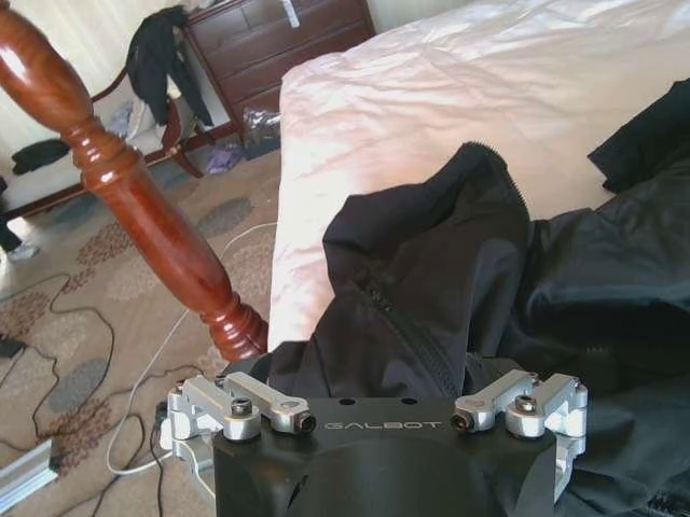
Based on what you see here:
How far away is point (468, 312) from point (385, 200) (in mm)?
232

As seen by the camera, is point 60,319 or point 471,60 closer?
point 471,60

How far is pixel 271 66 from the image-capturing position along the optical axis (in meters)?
2.883

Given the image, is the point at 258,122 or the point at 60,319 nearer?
the point at 60,319

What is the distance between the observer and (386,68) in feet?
4.047

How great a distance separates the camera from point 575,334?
1.089 feet

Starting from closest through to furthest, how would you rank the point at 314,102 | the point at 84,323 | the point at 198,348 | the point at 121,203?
the point at 121,203 → the point at 314,102 → the point at 198,348 → the point at 84,323

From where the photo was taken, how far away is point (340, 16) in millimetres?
2755

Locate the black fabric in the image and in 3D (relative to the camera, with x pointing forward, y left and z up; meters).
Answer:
(454, 281), at (0.354, -0.089, -0.014)

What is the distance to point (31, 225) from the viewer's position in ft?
11.394

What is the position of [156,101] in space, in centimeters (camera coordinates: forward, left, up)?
(263.4, 118.6, 101.8)

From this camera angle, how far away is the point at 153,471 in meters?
1.218

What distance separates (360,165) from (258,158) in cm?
222.3

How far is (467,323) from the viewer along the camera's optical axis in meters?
0.318

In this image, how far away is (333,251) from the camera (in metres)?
0.527

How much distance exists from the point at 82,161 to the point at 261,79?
2635mm

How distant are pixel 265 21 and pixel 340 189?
2.505 m

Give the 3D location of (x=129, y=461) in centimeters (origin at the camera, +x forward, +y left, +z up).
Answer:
(127.0, 65.4, -59.4)
